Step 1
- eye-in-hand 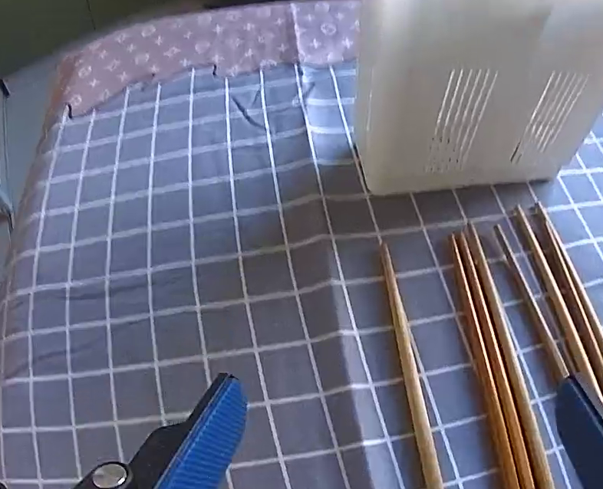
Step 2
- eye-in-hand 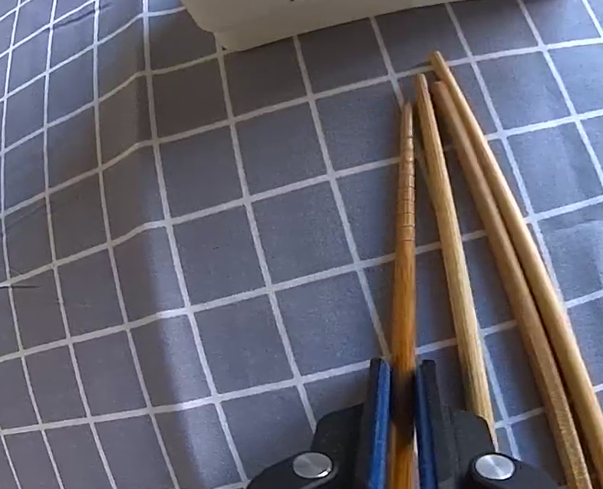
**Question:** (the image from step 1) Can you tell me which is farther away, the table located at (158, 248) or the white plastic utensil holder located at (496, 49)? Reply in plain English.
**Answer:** I think the table.

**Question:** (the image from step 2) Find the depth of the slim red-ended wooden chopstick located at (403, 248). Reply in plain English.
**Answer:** It's roughly 12.7 cm from the lens.

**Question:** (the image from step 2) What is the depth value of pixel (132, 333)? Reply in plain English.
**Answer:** Roughly 14.3 cm.

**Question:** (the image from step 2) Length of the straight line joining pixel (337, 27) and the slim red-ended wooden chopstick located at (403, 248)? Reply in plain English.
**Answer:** Straight line: 7.8 cm.

